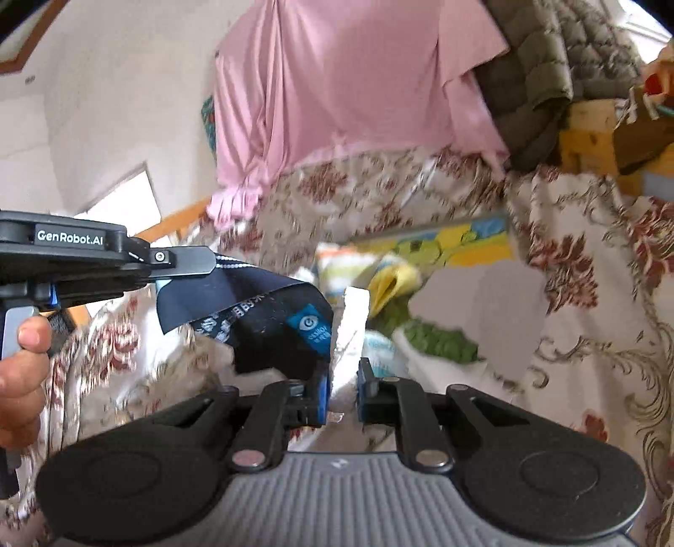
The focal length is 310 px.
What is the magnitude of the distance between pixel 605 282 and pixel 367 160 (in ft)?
2.217

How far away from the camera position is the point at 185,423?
6.9cm

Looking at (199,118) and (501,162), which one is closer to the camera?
(501,162)

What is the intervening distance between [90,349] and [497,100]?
105.4 cm

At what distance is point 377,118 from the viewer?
0.965 meters

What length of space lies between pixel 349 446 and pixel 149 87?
1817mm

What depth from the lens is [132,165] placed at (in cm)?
137.2

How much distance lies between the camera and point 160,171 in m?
1.354

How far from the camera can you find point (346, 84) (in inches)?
37.03

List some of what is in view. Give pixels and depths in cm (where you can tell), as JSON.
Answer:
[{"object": "green cloth", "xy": [442, 341], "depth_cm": 24.0}, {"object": "white sock", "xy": [352, 320]}, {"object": "navy blue sock", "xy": [253, 320]}]

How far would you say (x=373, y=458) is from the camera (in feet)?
0.186

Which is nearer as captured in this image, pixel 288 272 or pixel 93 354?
pixel 93 354

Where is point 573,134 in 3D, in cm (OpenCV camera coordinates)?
(50.7, -34.4, 47.7)

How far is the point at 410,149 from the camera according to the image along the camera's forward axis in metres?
0.774

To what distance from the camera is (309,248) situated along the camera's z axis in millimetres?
668

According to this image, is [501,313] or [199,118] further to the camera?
[199,118]

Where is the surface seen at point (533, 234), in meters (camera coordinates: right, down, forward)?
(0.261, -0.078, 0.361)

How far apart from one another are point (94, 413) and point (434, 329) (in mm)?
433
